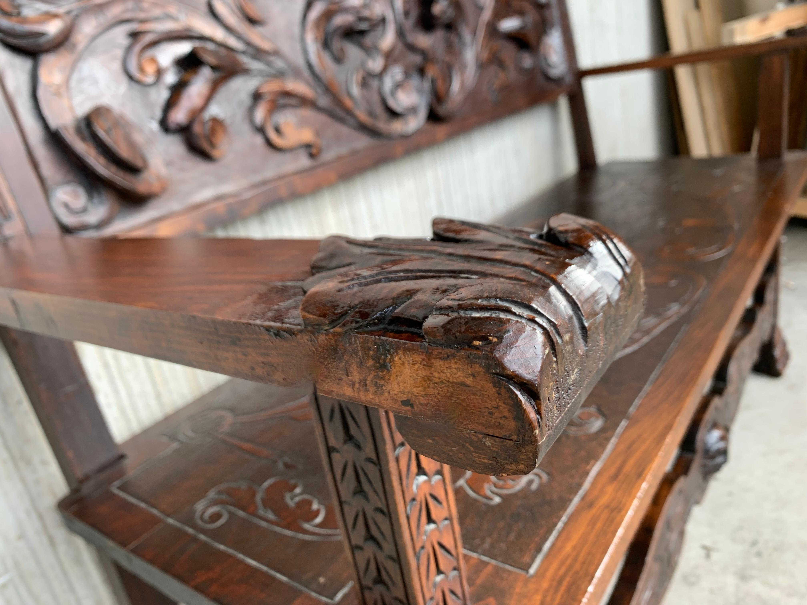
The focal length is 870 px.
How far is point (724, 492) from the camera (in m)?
1.818
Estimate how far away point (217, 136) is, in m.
1.472
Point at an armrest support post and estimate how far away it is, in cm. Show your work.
Location: (773, 106)
Edges: (771, 158), (777, 52)
Span in pixels = sqrt((777 - 771)^2 + (158 - 52)^2) = 106 px
Actual span: about 25.0 cm
Depth = focal length * actual span / span in pixels = 870 * 25.0 / 106 = 205.2 cm
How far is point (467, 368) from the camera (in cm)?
87.9
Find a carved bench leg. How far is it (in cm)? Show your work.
Location: (776, 340)
Edges: (771, 375), (776, 249)
Span in pixels = sqrt((776 - 771)^2 + (375 - 249)^2) = 126 px
Actual span: about 30.4 cm
Depth = focal length * actual span / span in pixels = 870 * 30.4 / 126 = 209.9 cm
